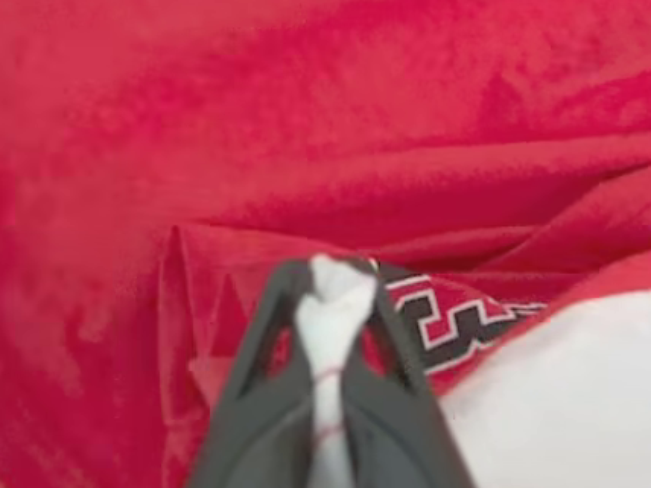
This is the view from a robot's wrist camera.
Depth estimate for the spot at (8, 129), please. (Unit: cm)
15.2
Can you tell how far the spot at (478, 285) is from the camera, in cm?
17.4
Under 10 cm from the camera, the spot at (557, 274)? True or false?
false
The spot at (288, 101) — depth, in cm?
17.3
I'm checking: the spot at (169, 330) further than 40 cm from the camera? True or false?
false
